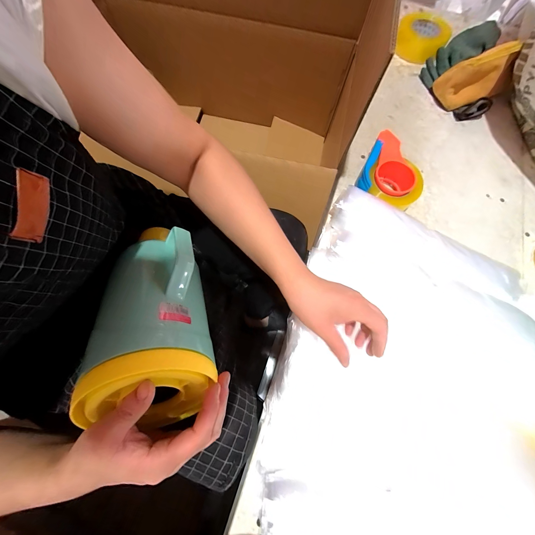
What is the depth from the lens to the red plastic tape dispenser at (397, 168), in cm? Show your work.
Opposite edges: (380, 132), (409, 193)
Physical size across the line of sight ~ 14.2 cm
Size in the image = sqrt((409 - 380)**2 + (193 - 132)**2) = 68 px
Focal length ~ 240 px
Depth = focal length * physical size / size in the image = 240 * 14.2 / 68 = 50.1 cm
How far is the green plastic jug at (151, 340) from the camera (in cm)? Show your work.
Opposite edges: (152, 227), (85, 430)
Physical size across the line of sight ~ 25.9 cm
Size in the image = sqrt((152 - 85)**2 + (430 - 227)**2) = 214 px
Depth = focal length * physical size / size in the image = 240 * 25.9 / 214 = 29.0 cm
